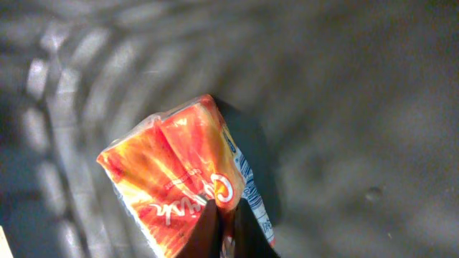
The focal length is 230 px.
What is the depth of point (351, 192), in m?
0.103
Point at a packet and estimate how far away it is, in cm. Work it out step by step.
Position in the image: (176, 165)
Opposite edges: (136, 221), (246, 161)
Apparent size = √((246 - 136)² + (221 - 161)²) = 125 px
True size ≈ 5.6 cm
Depth = focal length · true size / apparent size = 230 · 5.6 / 125 = 10.3 cm
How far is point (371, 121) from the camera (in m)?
0.097
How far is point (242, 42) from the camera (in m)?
0.099
